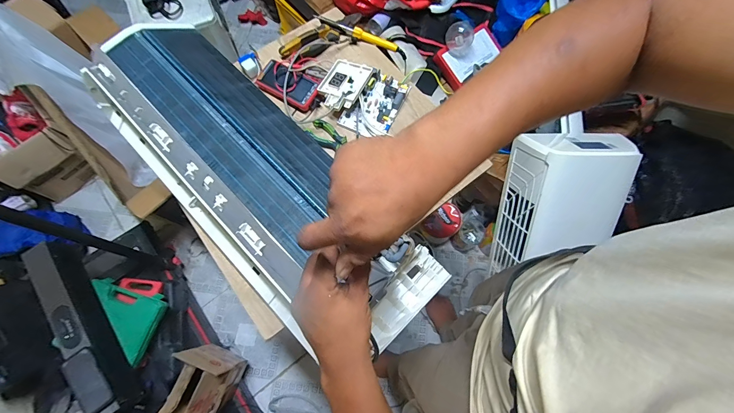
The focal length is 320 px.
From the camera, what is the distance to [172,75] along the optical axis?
23.77 inches

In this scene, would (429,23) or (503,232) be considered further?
(429,23)

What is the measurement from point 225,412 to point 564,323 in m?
1.176

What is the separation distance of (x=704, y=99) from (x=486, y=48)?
3.621 ft

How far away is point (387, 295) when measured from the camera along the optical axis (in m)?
0.625

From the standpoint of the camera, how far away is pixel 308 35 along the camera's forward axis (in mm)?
816

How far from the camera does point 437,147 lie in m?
0.263

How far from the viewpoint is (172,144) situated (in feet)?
1.828

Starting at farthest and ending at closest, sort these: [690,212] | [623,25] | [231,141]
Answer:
[690,212], [231,141], [623,25]

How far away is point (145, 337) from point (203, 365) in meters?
0.231

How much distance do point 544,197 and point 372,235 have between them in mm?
758

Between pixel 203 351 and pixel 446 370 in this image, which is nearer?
pixel 446 370

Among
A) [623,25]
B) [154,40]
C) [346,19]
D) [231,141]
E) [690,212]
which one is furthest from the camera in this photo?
[690,212]

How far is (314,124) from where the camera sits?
2.451 feet

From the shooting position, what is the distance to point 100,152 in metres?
1.262

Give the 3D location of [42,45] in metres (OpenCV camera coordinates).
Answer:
(-1.210, -0.601, 1.201)

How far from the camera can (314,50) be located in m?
0.812

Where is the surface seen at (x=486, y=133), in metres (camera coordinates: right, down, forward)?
(0.098, -0.060, 0.264)

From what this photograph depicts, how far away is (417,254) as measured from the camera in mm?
648

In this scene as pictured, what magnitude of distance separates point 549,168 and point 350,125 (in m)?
0.520

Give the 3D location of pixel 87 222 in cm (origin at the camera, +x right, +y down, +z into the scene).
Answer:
(-126.4, 7.1, 145.8)

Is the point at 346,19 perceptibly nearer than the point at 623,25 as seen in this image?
No

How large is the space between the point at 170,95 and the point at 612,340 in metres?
0.723
